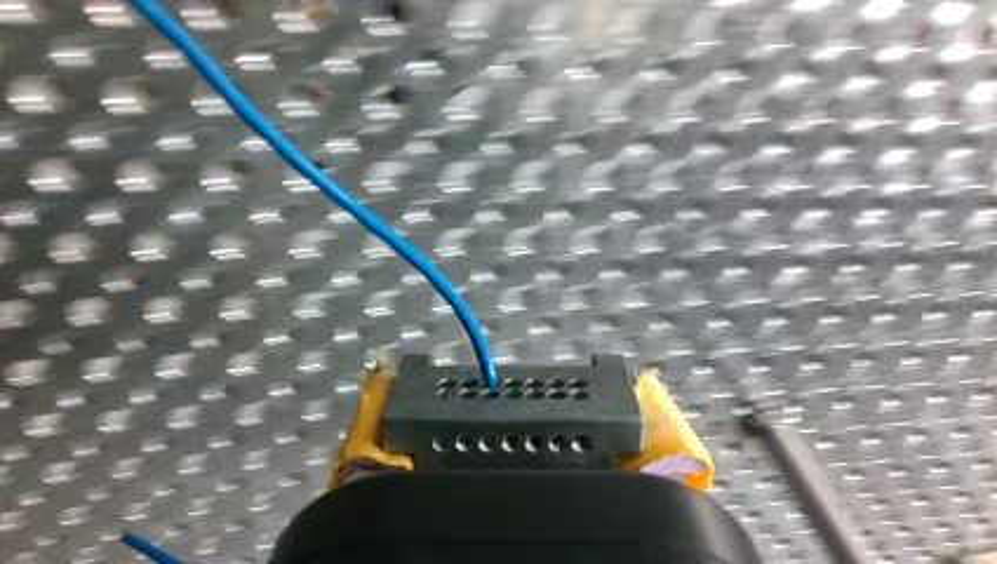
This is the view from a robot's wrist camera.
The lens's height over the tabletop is 0.18m.
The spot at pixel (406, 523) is 0.13m above the tabletop.
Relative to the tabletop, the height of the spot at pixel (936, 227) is 0.00m.
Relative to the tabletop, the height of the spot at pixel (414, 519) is 0.13m.
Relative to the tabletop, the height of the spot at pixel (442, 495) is 0.12m.
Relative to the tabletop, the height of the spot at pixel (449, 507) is 0.12m.
